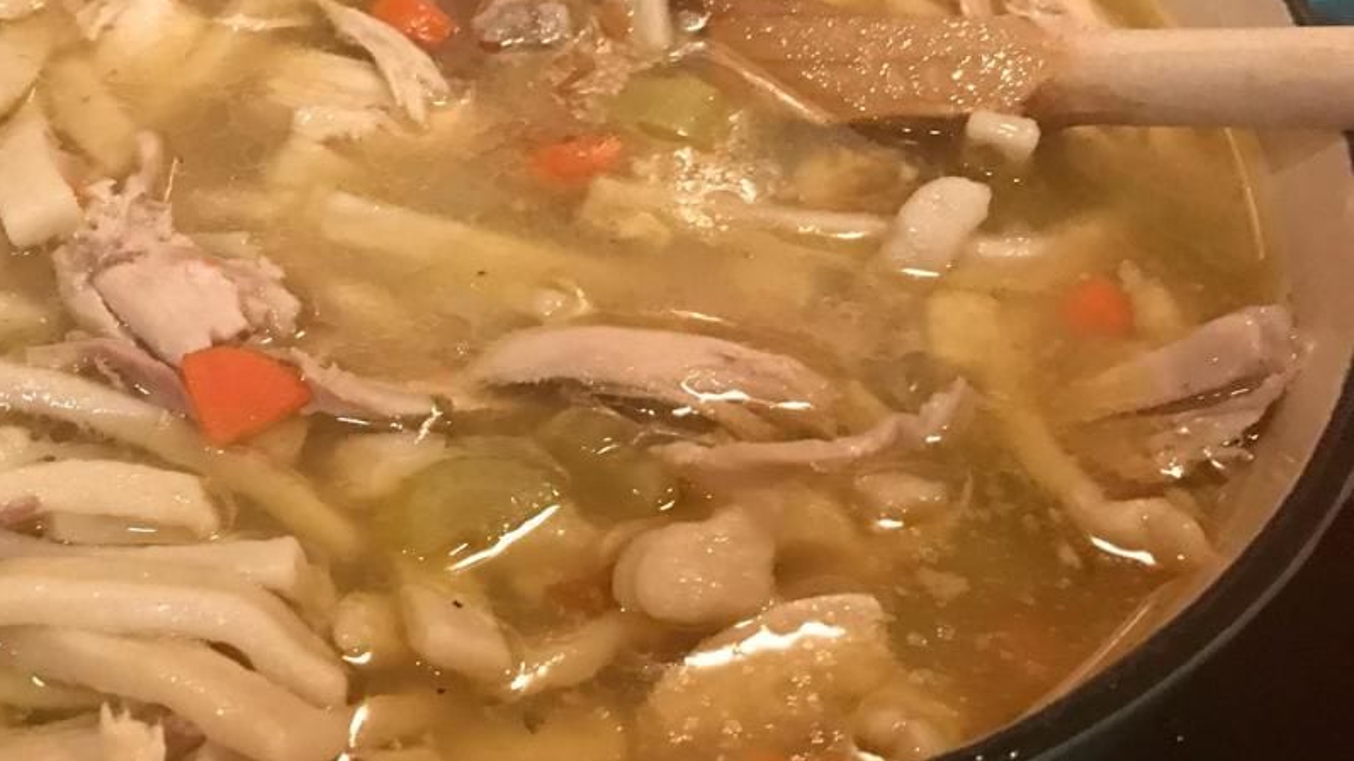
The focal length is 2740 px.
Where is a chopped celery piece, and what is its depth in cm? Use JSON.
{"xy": [466, 507], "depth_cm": 38.7}
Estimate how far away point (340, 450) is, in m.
0.399
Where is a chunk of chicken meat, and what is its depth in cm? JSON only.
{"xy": [658, 367], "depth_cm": 40.4}
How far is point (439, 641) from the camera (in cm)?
37.0
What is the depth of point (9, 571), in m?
0.370
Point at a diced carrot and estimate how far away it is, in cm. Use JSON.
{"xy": [240, 391], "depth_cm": 39.8}
